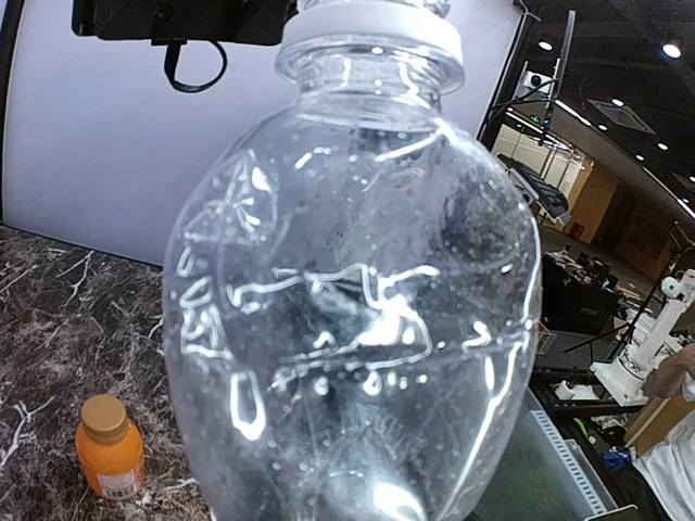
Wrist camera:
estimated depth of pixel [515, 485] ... 44.1 cm
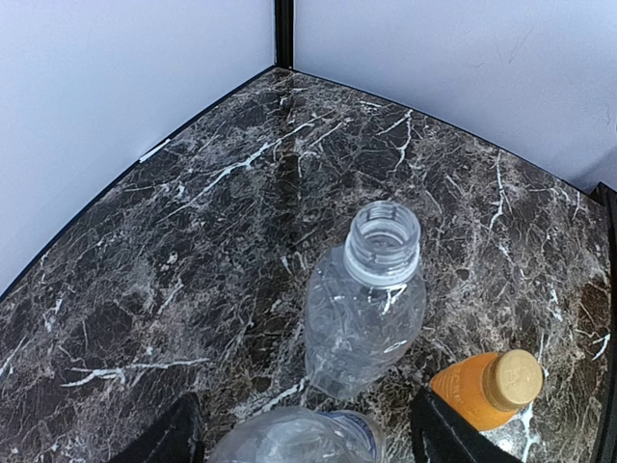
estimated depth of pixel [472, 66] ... 48.1 cm
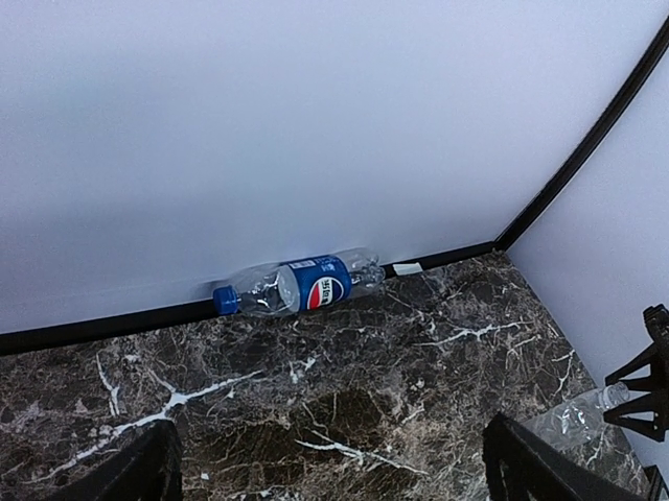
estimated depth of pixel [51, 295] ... 29.5 cm
